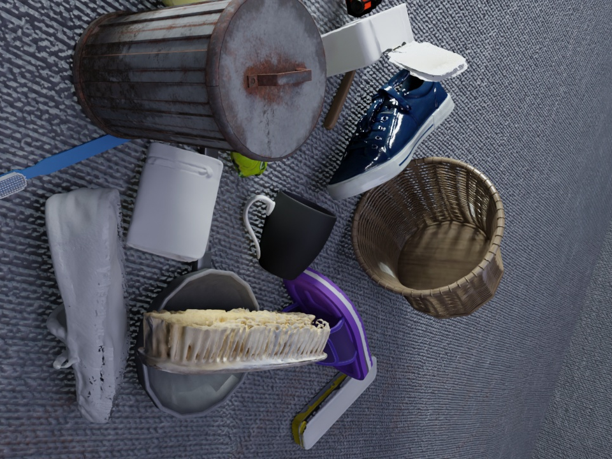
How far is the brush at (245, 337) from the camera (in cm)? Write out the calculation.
Opposite edges: (143, 340), (326, 340)
Physical span across the line of sight ≈ 20.7 cm
Span in the image = 326 - 143 = 183 px
Focal length ≈ 580 px
Distance from the camera = focal length * physical span / span in the image = 580 * 20.7 / 183 = 65.6 cm
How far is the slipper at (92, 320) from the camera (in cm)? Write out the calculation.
Opposite edges: (81, 187), (95, 422)
Physical span across the line of sight ≈ 22.8 cm
Span in the image = sqrt((95 - 81)^2 + (422 - 187)^2) = 235 px
Distance from the camera = focal length * physical span / span in the image = 580 * 22.8 / 235 = 56.3 cm
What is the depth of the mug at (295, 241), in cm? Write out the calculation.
Opposite edges: (243, 207), (323, 247)
Physical span across the line of sight ≈ 11.5 cm
Span in the image = sqrt((323 - 243)^2 + (247 - 207)^2) = 89 px
Distance from the camera = focal length * physical span / span in the image = 580 * 11.5 / 89 = 74.9 cm
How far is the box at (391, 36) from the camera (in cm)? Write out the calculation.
Opposite edges: (325, 52), (465, 59)
Physical span across the line of sight ≈ 17.5 cm
Span in the image = sqrt((465 - 325)^2 + (59 - 52)^2) = 140 px
Distance from the camera = focal length * physical span / span in the image = 580 * 17.5 / 140 = 72.5 cm
